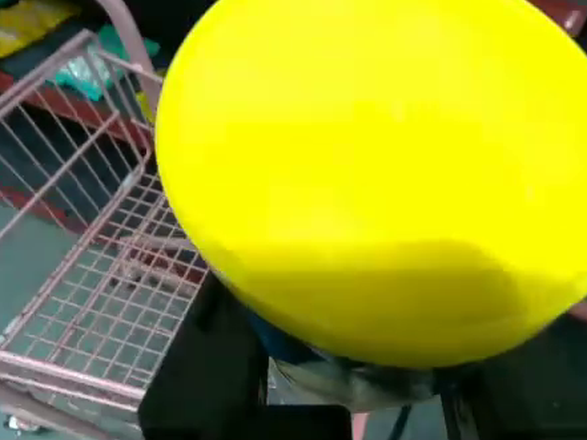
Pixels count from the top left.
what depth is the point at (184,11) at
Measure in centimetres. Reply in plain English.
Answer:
The depth at the point at (184,11) is 90.5 cm.
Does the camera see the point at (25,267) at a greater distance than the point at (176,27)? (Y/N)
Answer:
Y
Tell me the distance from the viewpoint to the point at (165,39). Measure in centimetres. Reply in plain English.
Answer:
From the viewpoint of this photo, the point at (165,39) is 95.5 cm away.
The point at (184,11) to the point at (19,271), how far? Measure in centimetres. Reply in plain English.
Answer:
The point at (19,271) lies at a distance from the point at (184,11) of about 78.9 cm.
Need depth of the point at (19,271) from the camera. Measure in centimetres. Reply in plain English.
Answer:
From where the picture was taken, the point at (19,271) is about 115.6 cm away.
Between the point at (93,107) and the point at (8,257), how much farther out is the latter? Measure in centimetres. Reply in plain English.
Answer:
The point at (8,257) is farther from the camera than the point at (93,107) by 36.9 cm.
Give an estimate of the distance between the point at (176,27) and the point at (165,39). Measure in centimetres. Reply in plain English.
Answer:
Going straight from the point at (176,27) to the point at (165,39) covers 3.5 cm.
